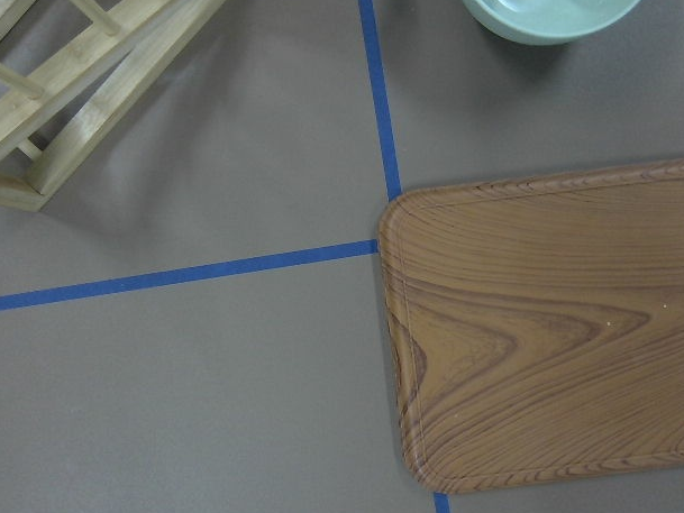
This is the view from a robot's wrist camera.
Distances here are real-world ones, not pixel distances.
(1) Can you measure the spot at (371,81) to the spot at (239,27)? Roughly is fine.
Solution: about 10 cm
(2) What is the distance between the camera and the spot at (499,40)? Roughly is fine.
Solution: about 38 cm
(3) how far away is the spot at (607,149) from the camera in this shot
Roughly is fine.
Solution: about 38 cm
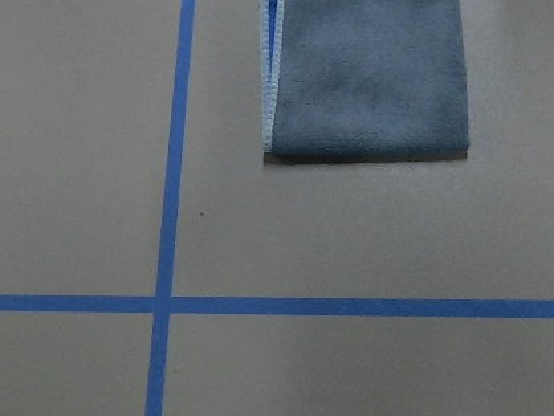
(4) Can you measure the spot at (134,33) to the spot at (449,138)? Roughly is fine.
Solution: about 23 cm
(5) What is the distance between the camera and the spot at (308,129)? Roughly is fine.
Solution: about 37 cm
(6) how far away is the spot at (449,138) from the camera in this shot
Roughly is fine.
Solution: about 37 cm
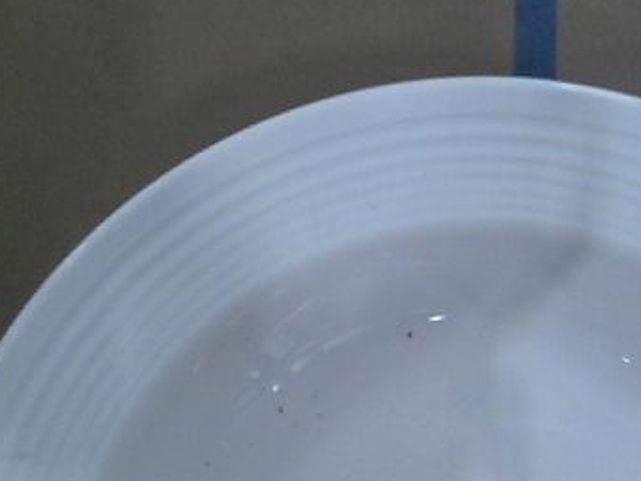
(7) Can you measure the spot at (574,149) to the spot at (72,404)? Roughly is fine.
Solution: about 11 cm
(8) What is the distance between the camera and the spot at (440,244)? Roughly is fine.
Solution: about 18 cm
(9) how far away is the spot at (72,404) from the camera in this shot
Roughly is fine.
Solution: about 17 cm
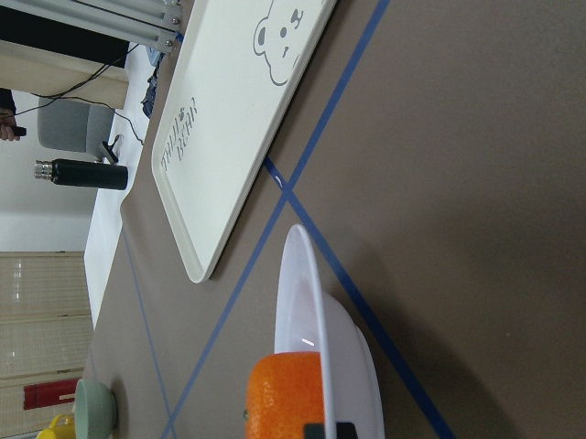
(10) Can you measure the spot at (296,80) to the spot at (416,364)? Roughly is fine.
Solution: about 23 cm
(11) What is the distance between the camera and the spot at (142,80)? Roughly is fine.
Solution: about 114 cm
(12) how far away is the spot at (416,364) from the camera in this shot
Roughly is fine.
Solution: about 25 cm
